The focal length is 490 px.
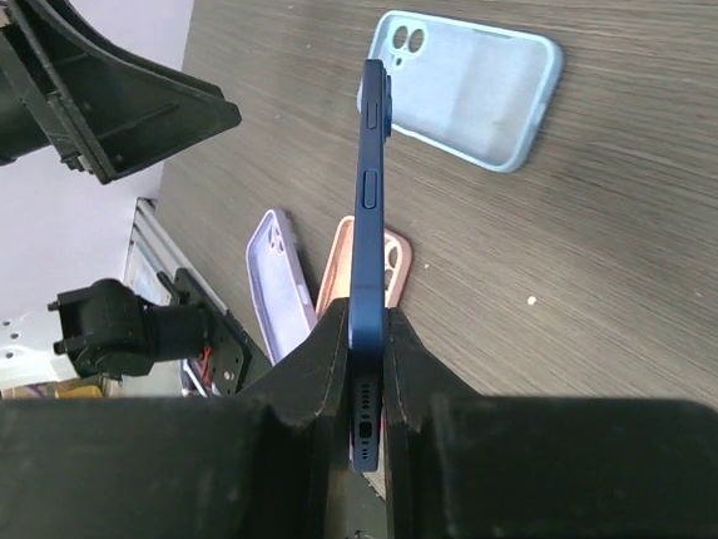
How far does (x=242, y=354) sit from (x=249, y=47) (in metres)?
0.32

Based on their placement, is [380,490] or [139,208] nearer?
[380,490]

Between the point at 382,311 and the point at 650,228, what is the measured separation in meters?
0.18

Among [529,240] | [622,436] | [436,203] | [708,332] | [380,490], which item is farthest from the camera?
[380,490]

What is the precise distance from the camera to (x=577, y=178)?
0.823ft

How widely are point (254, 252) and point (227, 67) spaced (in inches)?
8.87

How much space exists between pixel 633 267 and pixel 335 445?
0.20 meters

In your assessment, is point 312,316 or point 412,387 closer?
point 412,387

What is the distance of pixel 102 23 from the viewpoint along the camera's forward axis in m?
0.63

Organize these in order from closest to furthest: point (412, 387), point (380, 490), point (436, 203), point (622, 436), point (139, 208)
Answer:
point (622, 436) → point (412, 387) → point (436, 203) → point (380, 490) → point (139, 208)

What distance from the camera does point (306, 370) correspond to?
0.09 metres

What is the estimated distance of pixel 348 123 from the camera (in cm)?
39.1

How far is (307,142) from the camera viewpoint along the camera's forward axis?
0.43 meters

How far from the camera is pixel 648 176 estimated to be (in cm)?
22.5

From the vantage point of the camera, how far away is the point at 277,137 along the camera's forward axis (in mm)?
472

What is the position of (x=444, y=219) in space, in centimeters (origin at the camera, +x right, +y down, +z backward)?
(5.6, -3.2, -31.8)

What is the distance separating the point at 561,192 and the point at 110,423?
0.26 m

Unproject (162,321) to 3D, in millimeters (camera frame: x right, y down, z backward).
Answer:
(-209, 55, -529)

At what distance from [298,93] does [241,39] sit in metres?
0.14

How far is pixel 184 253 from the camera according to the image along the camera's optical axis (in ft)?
2.10

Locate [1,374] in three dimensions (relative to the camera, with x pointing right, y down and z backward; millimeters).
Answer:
(-314, 92, -442)

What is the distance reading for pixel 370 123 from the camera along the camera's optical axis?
0.520 feet

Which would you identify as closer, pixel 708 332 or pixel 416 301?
pixel 708 332
